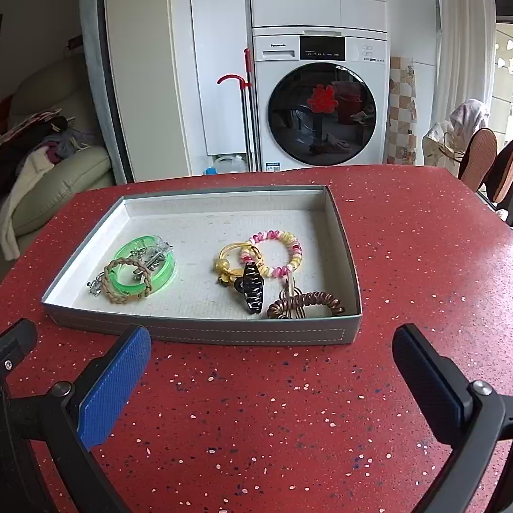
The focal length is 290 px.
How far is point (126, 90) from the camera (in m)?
0.87
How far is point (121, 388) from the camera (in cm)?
8.0
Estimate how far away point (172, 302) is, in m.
0.25
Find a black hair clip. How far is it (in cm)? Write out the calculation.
Location: (250, 283)
Edge pixels: (243, 271), (261, 310)
Size in pixels = √((261 − 243)² + (310 − 271)²) = 43 px
Actual size ≈ 3.6 cm
Distance from the camera = focal length × actual size / size in pixels = 290 × 3.6 / 43 = 24.3 cm
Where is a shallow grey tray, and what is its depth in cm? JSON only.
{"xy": [198, 310], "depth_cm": 24.6}
